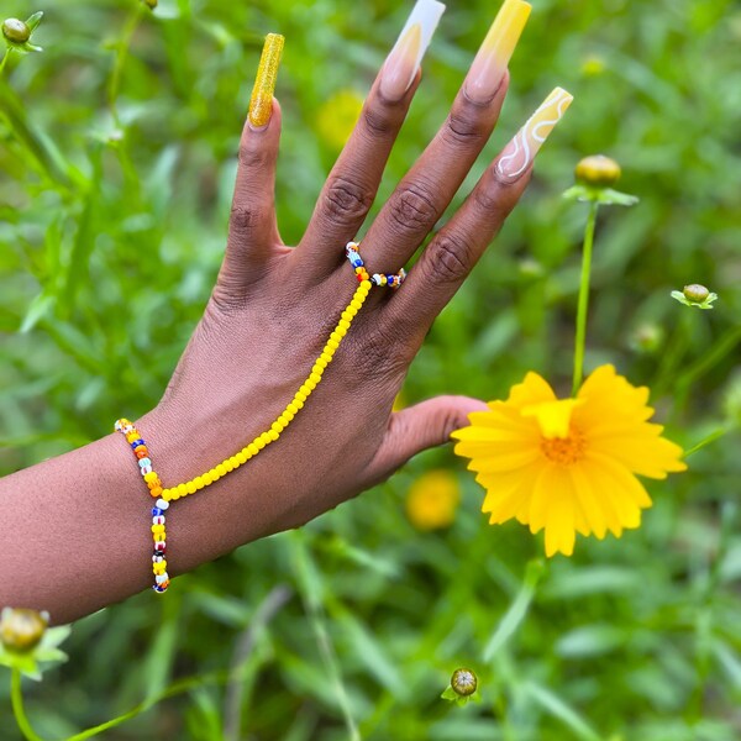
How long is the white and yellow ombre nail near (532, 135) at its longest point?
Approximately 3.6 centimetres.
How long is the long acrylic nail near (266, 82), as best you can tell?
Approximately 3.2 centimetres.
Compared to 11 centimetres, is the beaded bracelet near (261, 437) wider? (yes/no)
No.
